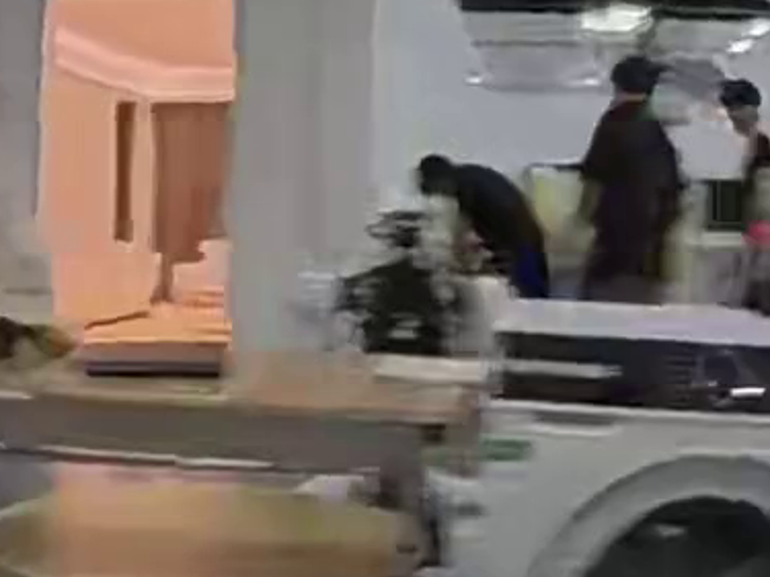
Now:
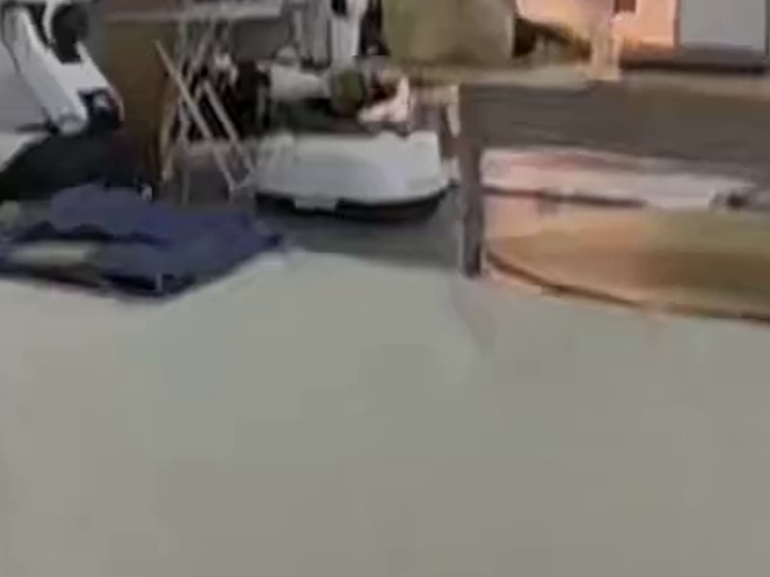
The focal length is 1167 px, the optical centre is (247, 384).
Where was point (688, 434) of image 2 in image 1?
out of view
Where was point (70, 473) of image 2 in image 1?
out of view
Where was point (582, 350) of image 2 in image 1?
out of view
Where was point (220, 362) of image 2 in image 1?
out of view
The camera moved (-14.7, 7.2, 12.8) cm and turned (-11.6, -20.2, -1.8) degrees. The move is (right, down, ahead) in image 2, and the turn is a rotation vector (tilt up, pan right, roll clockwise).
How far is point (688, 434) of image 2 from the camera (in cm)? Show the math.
Match in image 1: out of view, so can't triangulate
Estimated depth: about 69.6 cm
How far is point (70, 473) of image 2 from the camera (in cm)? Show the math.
Match in image 1: out of view, so can't triangulate
Estimated depth: about 64.4 cm
